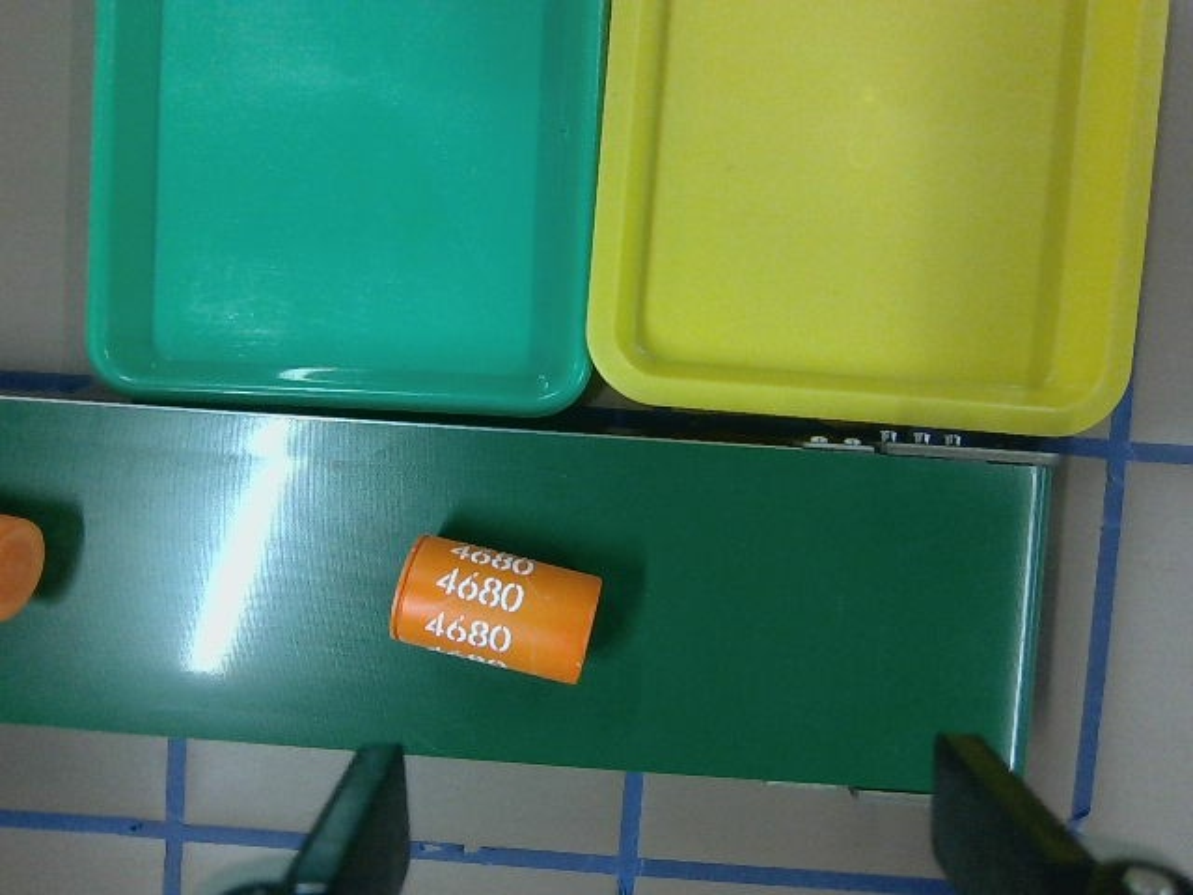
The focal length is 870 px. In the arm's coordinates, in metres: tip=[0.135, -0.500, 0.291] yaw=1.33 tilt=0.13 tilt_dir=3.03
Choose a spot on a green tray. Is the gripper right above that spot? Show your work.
Green tray: at (342, 191)
Where the gripper would land: (639, 585)
Gap right in the picture ≈ -0.147 m
Gap up in the picture ≈ 0.200 m
Picture right, in the arm's axes = (cos(yaw), sin(yaw)) = (cos(1.33), sin(1.33)) = (0.238, 0.971)
Picture up, in the arm's axes = (-sin(yaw), cos(yaw)) = (-0.971, 0.238)
Move = gap right * picture right + gap up * picture up = -0.147 * (0.238, 0.971) + 0.200 * (-0.971, 0.238) = (-0.229, -0.095) m
Target = tip + move = (0.135, -0.500) + (-0.229, -0.095) = (-0.094, -0.595) m
Distance to move = sqrt((-0.229)^2 + (-0.095)^2) = 0.248 m
Lined up (within 0.02 m)? 0.248 >= 0.02, so no
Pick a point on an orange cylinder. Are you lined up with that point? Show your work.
Orange cylinder: at (470, 601)
Where the gripper would land: (639, 585)
Gap right in the picture ≈ -0.072 m
Gap up in the picture ≈ -0.001 m
Picture right, in the arm's axes = (cos(yaw), sin(yaw)) = (cos(1.33), sin(1.33)) = (0.238, 0.971)
Picture up, in the arm's axes = (-sin(yaw), cos(yaw)) = (-0.971, 0.238)
Move = gap right * picture right + gap up * picture up = -0.072 * (0.238, 0.971) + (-0.001) * (-0.971, 0.238) = (-0.016, -0.070) m
Target = tip + move = (0.135, -0.500) + (-0.016, -0.070) = (0.119, -0.570) m
Distance to move = sqrt((-0.016)^2 + (-0.070)^2) = 0.072 m
Lined up (within 0.02 m)? 0.072 >= 0.02, so no
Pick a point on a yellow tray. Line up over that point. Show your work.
Yellow tray: at (871, 206)
Where the gripper would land: (639, 585)
Gap right in the picture ≈ 0.124 m
Gap up in the picture ≈ 0.183 m
Picture right, in the arm's axes = (cos(yaw), sin(yaw)) = (cos(1.33), sin(1.33)) = (0.238, 0.971)
Picture up, in the arm's axes = (-sin(yaw), cos(yaw)) = (-0.971, 0.238)
Move = gap right * picture right + gap up * picture up = 0.124 * (0.238, 0.971) + 0.183 * (-0.971, 0.238) = (-0.148, 0.164) m
Target = tip + move = (0.135, -0.500) + (-0.148, 0.164) = (-0.013, -0.336) m
Distance to move = sqrt((-0.148)^2 + 0.164^2) = 0.221 m
Lined up already (within 0.02 m)? 0.221 >= 0.02, so no
